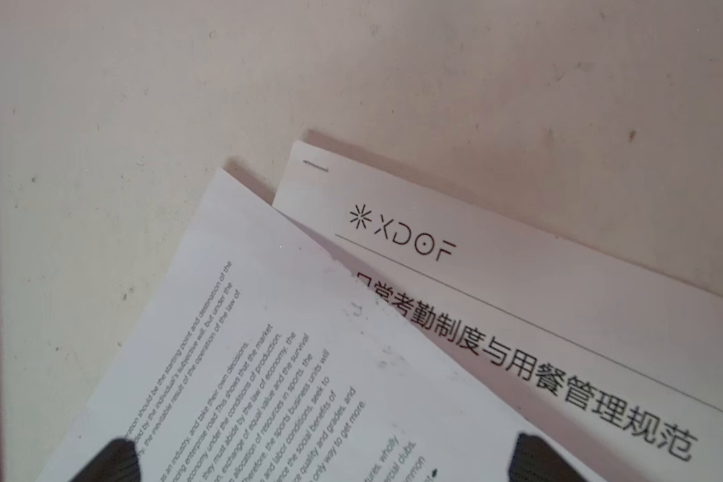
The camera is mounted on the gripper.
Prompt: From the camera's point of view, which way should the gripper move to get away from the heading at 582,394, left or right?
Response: left

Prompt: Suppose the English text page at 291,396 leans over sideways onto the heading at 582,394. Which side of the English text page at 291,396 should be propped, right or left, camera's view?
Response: right

